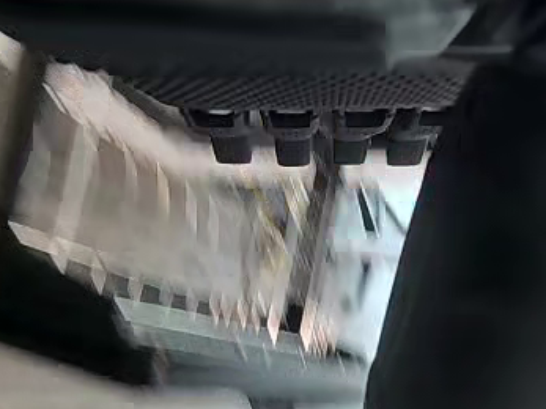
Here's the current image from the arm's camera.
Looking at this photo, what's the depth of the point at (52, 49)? In this image, the depth of the point at (52, 49) is roughly 6.7 cm.
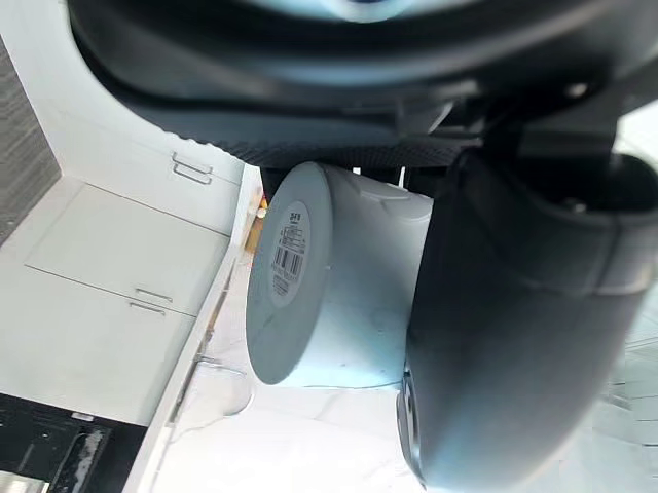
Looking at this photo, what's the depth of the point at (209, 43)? In this image, the depth of the point at (209, 43) is roughly 4.5 cm.
